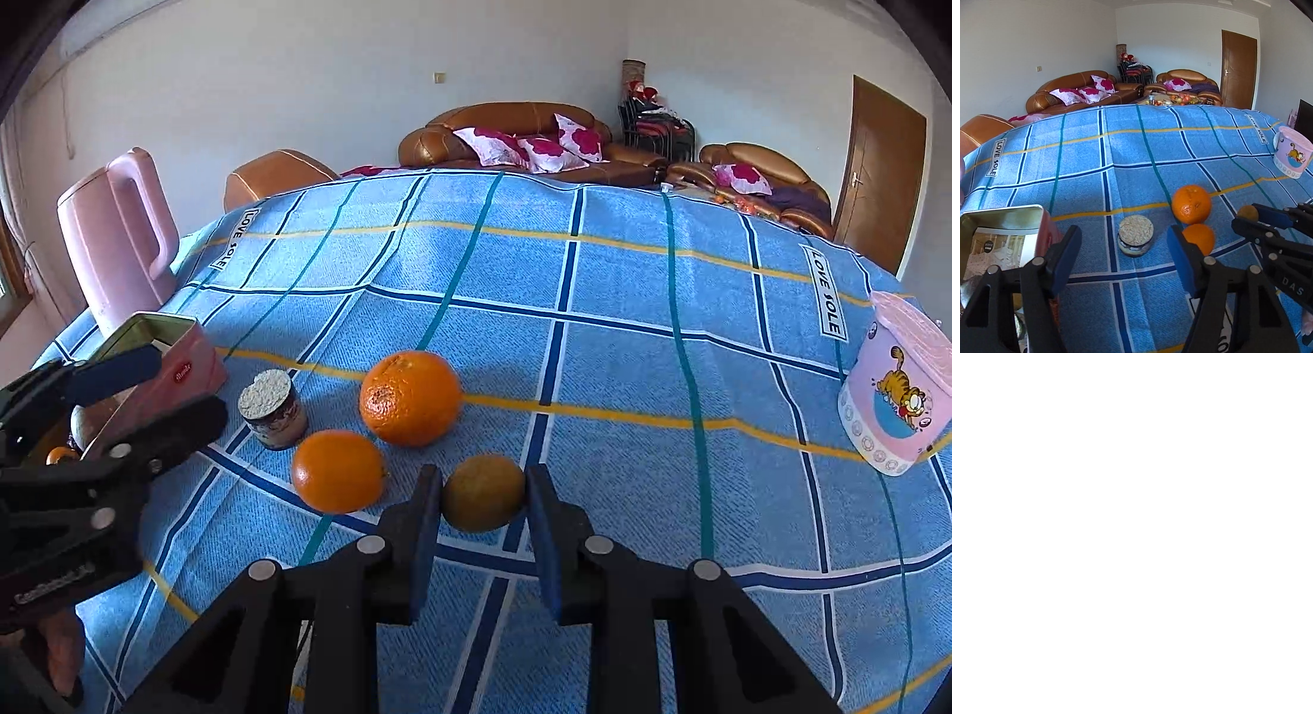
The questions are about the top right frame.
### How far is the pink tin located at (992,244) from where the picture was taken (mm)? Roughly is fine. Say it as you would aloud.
one hundred thirty-eight millimetres

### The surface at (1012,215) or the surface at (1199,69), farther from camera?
the surface at (1199,69)

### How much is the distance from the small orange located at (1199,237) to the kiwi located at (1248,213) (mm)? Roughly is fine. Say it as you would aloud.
sixty-two millimetres

